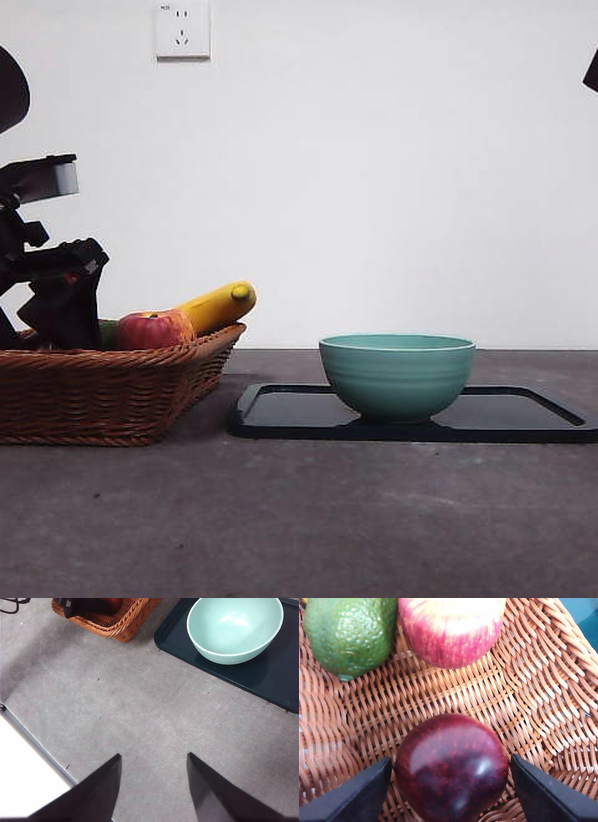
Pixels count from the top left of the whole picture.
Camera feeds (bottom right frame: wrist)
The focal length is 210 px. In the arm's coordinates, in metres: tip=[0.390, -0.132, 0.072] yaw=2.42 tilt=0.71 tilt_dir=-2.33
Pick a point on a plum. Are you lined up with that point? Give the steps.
Plum: pixel (451, 769)
Going straight down, the gripper lands at: (453, 761)
Gap right in the image ≈ -0.001 m
Gap up in the image ≈ -0.006 m
Image right, in the arm's axes = (cos(yaw), sin(yaw)) = (cos(2.42), sin(2.42)) = (-0.751, 0.661)
Image up, in the arm's axes = (-sin(yaw), cos(yaw)) = (-0.661, -0.751)
Move = gap right × image right + gap up × image up = -0.001 × (-0.751, 0.661) + (-0.006) × (-0.661, -0.751) = (0.005, 0.004) m
Goal = tip + move = (0.390, -0.132) + (0.005, 0.004) = (0.395, -0.128) m
Distance to move = √(0.005² + 0.004²) = 0.006 m
Lined up (within 0.02 m)? 0.006 < 0.02, so yes
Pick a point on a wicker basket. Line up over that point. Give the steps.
Wicker basket: pixel (523, 691)
Going straight down, the gripper lands at: (453, 761)
Gap right in the image ≈ 0.058 m
Gap up in the image ≈ 0.057 m
Image right, in the arm's axes = (cos(yaw), sin(yaw)) = (cos(2.42), sin(2.42)) = (-0.751, 0.661)
Image up, in the arm's axes = (-sin(yaw), cos(yaw)) = (-0.661, -0.751)
Move = gap right × image right + gap up × image up = 0.058 × (-0.751, 0.661) + 0.057 × (-0.661, -0.751) = (-0.081, -0.004) m
Goal = tip + move = (0.390, -0.132) + (-0.081, -0.004) = (0.309, -0.136) m
Distance to move = √((-0.081)² + (-0.004)²) = 0.081 m
Already lined up (within 0.02 m)? 0.081 ≥ 0.02, so no
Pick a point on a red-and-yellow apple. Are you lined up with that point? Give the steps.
Red-and-yellow apple: pixel (448, 630)
Going straight down, the gripper lands at: (453, 761)
Gap right in the image ≈ -0.003 m
Gap up in the image ≈ 0.067 m
Image right, in the arm's axes = (cos(yaw), sin(yaw)) = (cos(2.42), sin(2.42)) = (-0.751, 0.661)
Image up, in the arm's axes = (-sin(yaw), cos(yaw)) = (-0.661, -0.751)
Move = gap right × image right + gap up × image up = -0.003 × (-0.751, 0.661) + 0.067 × (-0.661, -0.751) = (-0.042, -0.052) m
Goal = tip + move = (0.390, -0.132) + (-0.042, -0.052) = (0.348, -0.184) m
Distance to move = √((-0.042)² + (-0.052)²) = 0.067 m
Lined up (within 0.02 m)? 0.067 ≥ 0.02, so no
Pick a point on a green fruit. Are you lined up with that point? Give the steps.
Green fruit: pixel (348, 633)
Going straight down, the gripper lands at: (453, 761)
Gap right in the image ≈ -0.063 m
Gap up in the image ≈ 0.071 m
Image right, in the arm's axes = (cos(yaw), sin(yaw)) = (cos(2.42), sin(2.42)) = (-0.751, 0.661)
Image up, in the arm's axes = (-sin(yaw), cos(yaw)) = (-0.661, -0.751)
Move = gap right × image right + gap up × image up = -0.063 × (-0.751, 0.661) + 0.071 × (-0.661, -0.751) = (0.000, -0.095) m
Goal = tip + move = (0.390, -0.132) + (0.000, -0.095) = (0.390, -0.227) m
Distance to move = √(0.000² + (-0.095)²) = 0.095 m
Lined up (within 0.02 m)? 0.095 ≥ 0.02, so no
